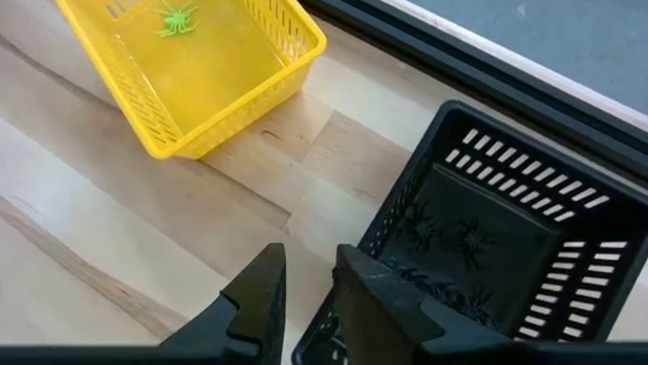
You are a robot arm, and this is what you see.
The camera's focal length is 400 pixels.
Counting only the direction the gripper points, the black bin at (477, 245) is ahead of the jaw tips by 4 inches.
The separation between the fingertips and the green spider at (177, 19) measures 10 inches.
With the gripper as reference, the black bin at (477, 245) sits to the right.
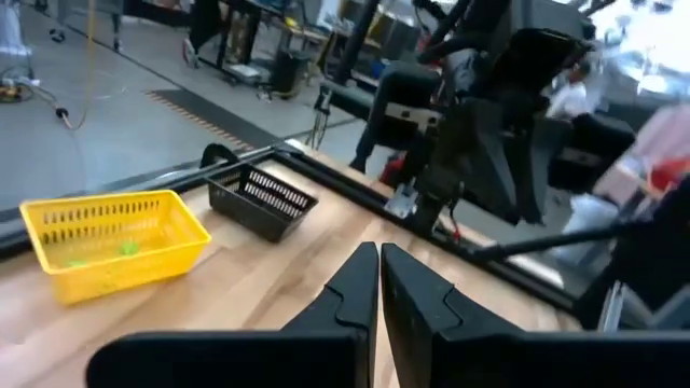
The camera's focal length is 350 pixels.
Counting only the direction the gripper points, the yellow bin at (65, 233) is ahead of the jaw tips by 10 inches.
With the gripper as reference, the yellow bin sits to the left.
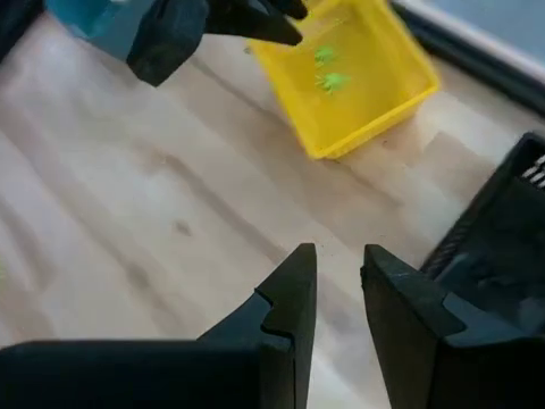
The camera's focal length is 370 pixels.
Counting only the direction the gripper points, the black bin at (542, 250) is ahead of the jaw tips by 6 inches.
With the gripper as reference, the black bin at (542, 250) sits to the right.
